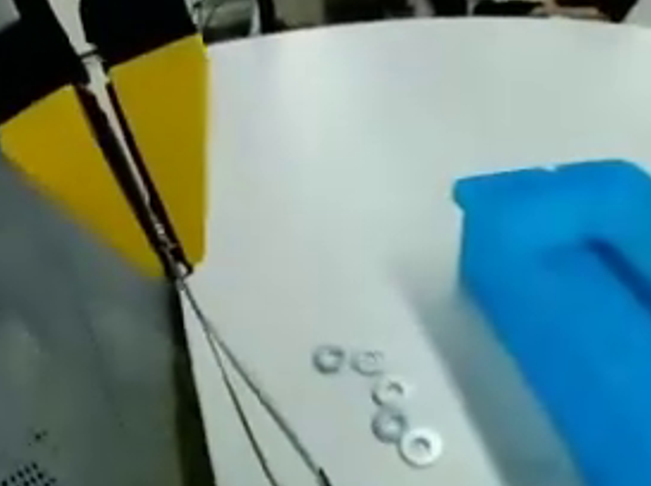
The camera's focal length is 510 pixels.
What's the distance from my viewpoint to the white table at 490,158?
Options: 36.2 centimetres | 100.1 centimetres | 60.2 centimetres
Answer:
36.2 centimetres
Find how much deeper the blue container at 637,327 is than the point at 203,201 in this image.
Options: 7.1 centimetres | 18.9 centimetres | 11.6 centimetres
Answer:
11.6 centimetres
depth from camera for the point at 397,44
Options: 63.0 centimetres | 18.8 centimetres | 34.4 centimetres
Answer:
63.0 centimetres
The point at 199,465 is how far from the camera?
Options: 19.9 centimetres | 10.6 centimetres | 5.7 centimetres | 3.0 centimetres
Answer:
19.9 centimetres
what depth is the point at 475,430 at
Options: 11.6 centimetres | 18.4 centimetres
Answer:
18.4 centimetres
